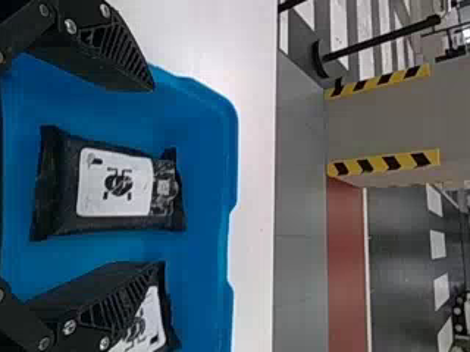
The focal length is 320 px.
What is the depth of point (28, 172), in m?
0.257
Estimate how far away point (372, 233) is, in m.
3.392
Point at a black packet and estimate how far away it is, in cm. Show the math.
Pixel: (107, 188)
Endpoints: (37, 183), (181, 183)
Size in the image = 181 - 37 = 144 px
Physical size ~ 12.5 cm
Depth = focal length * physical size / size in the image = 320 * 12.5 / 144 = 27.8 cm
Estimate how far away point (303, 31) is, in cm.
244.4
